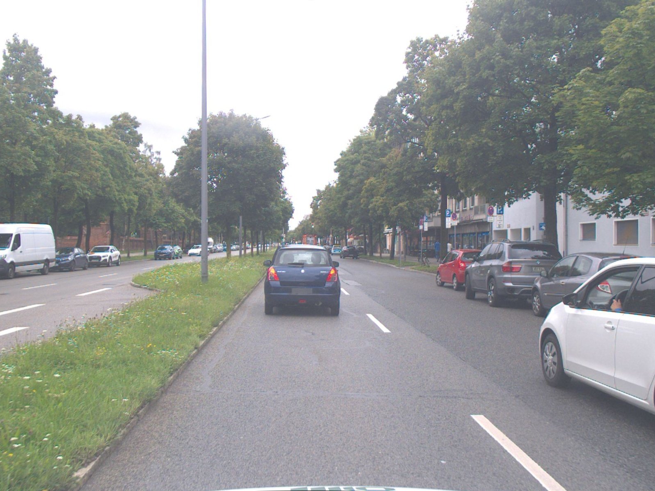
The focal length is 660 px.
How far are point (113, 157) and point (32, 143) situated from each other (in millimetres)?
16024

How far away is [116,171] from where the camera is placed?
183ft

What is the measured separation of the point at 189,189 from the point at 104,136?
19.7 metres

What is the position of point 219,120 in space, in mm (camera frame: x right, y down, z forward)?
(-6338, -7035, 38683)

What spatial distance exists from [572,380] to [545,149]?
16.2 metres

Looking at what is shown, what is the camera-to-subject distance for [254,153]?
123ft

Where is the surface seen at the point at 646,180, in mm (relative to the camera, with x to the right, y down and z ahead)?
(7100, -1381, 14941)

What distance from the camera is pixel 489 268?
18.7 m

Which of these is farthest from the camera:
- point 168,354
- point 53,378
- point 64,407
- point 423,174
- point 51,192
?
point 51,192

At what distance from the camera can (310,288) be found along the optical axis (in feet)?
44.7

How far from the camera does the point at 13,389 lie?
500 cm

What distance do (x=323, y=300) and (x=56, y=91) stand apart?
3338 centimetres

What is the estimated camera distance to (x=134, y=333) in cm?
887

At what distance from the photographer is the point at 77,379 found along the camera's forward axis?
5666 mm

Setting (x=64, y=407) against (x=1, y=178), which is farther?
(x=1, y=178)

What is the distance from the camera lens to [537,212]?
139ft

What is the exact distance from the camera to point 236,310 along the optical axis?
14.4m

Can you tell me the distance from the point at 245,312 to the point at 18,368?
9161mm

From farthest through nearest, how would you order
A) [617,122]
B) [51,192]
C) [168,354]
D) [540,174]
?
[51,192] > [540,174] > [617,122] > [168,354]

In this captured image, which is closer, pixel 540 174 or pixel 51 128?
pixel 540 174

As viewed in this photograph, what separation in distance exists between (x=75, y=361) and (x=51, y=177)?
115 feet

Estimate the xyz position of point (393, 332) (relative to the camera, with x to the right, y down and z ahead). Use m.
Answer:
(1.16, 1.47, 11.70)
